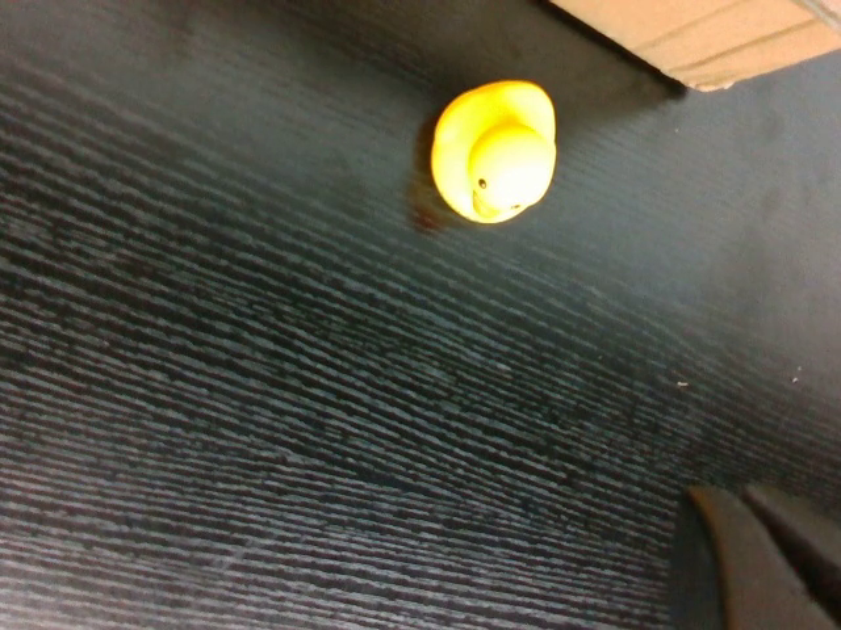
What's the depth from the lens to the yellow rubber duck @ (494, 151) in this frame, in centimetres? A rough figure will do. roughly 27 cm
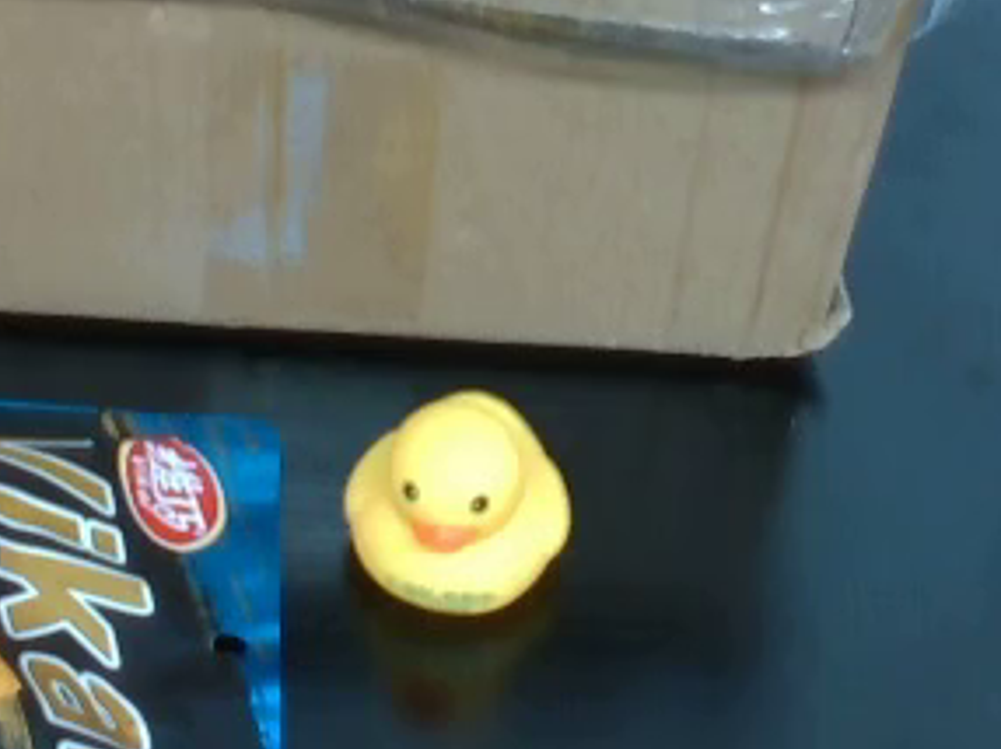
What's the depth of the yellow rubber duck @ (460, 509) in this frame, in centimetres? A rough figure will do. roughly 42 cm
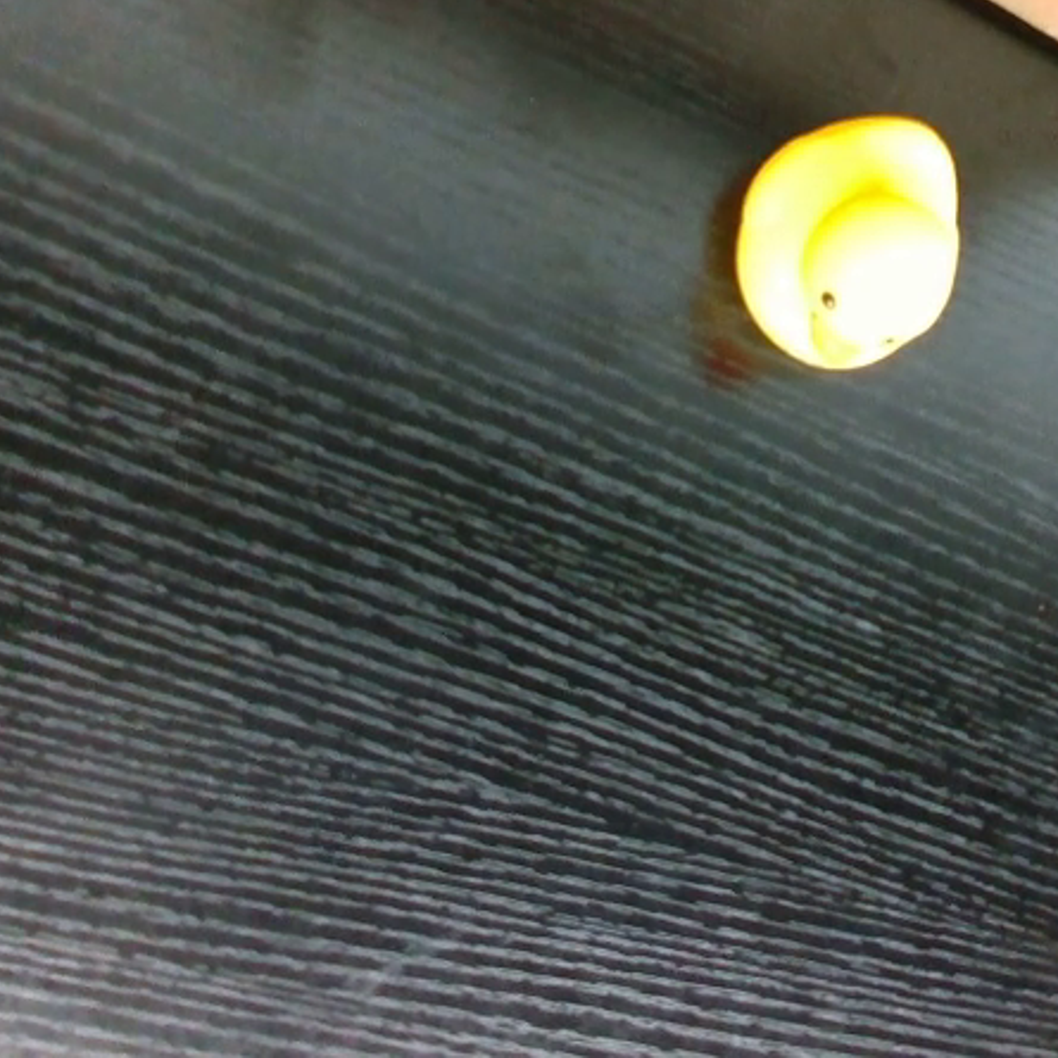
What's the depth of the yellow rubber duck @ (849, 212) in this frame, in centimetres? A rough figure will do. roughly 27 cm
